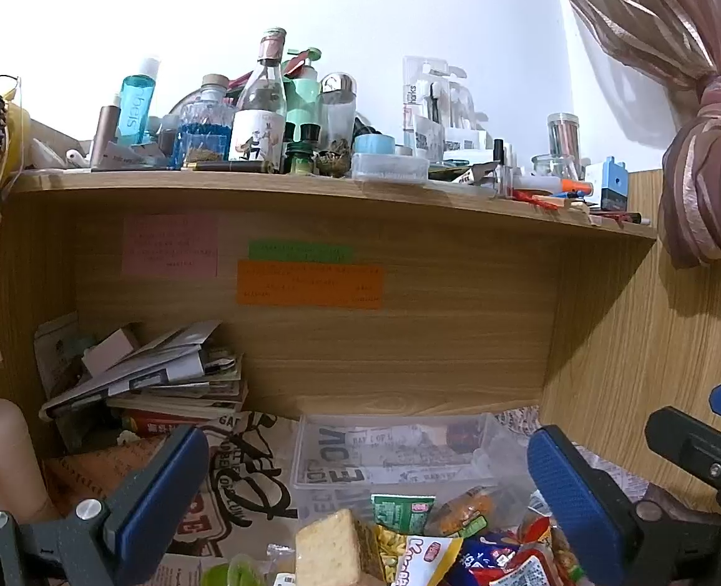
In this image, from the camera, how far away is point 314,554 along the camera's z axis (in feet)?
0.782

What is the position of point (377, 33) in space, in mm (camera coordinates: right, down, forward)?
(25, -420, 516)

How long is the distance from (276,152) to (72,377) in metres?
0.409

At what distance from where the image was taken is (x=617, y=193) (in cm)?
43.4

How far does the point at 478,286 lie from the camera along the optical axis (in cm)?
58.3

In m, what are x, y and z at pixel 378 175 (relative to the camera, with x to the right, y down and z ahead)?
(0.014, -0.095, 0.300)

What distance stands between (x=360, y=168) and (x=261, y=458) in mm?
387

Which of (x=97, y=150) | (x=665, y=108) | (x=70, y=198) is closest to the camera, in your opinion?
(x=97, y=150)

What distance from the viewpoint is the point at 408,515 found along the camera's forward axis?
304mm

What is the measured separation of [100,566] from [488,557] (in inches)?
11.45

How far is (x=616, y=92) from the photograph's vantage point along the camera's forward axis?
48.1 centimetres

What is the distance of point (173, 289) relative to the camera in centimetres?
49.4

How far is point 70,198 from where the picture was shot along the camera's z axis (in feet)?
1.044

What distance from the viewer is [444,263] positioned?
1.862ft

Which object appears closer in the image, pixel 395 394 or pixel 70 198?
pixel 70 198

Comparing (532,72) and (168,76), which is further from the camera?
(532,72)

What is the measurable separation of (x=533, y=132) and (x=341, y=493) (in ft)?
2.072

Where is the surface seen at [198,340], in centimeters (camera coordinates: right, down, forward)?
(-18.3, 5.1, 40.3)

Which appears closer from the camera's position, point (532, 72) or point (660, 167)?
point (660, 167)

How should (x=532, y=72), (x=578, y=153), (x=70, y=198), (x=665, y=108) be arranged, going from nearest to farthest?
(x=70, y=198)
(x=665, y=108)
(x=578, y=153)
(x=532, y=72)

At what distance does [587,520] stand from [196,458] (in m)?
0.102

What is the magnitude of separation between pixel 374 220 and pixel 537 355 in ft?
1.215

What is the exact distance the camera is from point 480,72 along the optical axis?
557 millimetres
